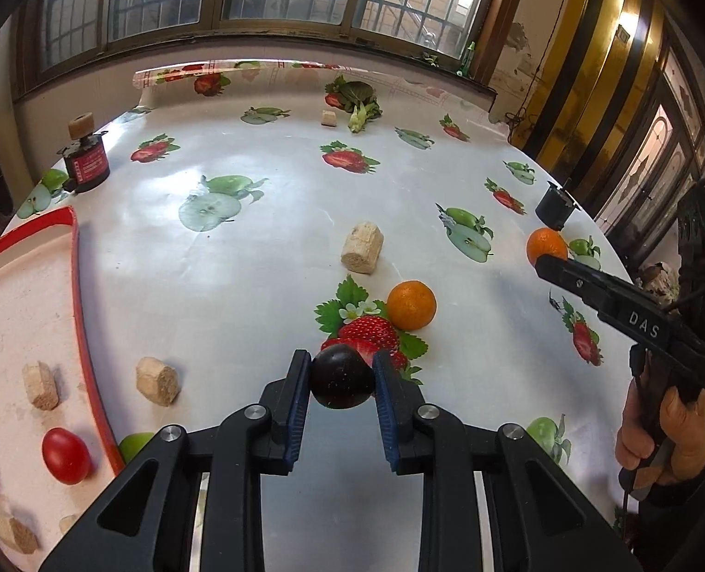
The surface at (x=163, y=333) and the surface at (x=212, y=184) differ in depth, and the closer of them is the surface at (x=163, y=333).
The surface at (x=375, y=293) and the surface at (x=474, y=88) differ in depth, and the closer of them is the surface at (x=375, y=293).
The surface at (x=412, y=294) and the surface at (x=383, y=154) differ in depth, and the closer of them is the surface at (x=412, y=294).
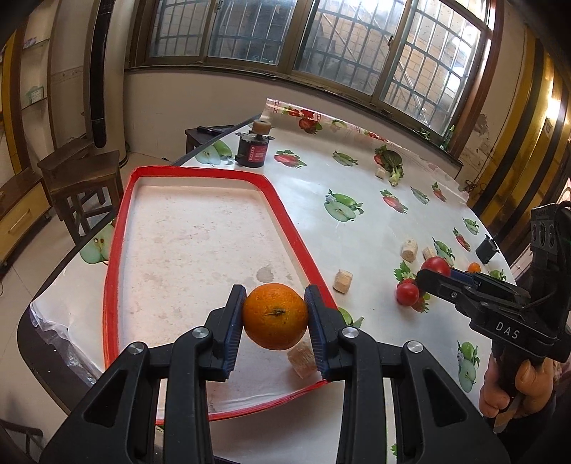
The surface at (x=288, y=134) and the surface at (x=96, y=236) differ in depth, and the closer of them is the surface at (x=96, y=236).
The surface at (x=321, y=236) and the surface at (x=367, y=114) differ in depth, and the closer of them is the surface at (x=321, y=236).
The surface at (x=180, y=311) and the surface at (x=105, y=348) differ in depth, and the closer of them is the surface at (x=105, y=348).
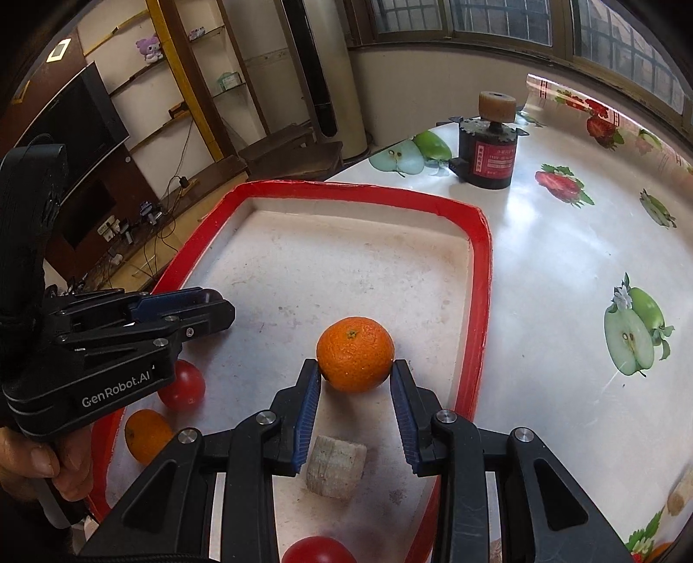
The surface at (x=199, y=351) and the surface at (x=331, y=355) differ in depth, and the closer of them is the surface at (x=331, y=355).
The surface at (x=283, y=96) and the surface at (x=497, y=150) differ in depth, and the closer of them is the surface at (x=497, y=150).
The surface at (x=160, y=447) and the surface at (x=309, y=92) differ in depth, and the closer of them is the surface at (x=160, y=447).
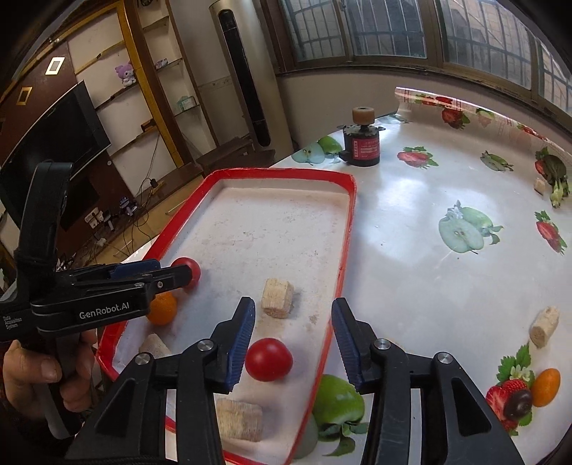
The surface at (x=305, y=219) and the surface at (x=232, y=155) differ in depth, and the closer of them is the surface at (x=305, y=219).
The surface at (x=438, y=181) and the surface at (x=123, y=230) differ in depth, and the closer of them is the surface at (x=438, y=181).
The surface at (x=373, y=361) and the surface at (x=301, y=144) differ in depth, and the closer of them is the surface at (x=373, y=361).
